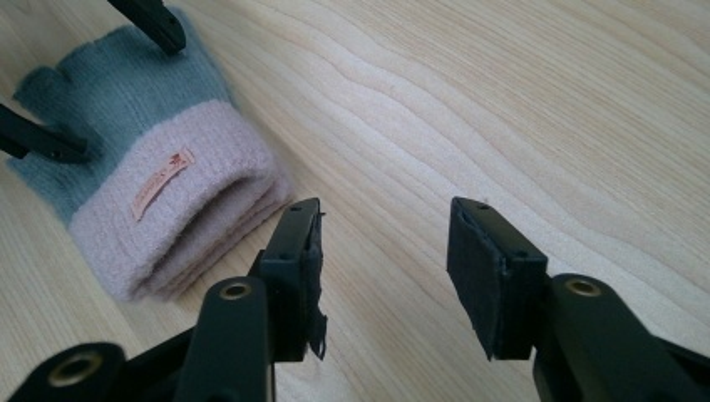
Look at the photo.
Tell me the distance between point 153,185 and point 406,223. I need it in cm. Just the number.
10.5
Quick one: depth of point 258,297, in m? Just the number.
0.065
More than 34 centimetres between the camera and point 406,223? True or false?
False
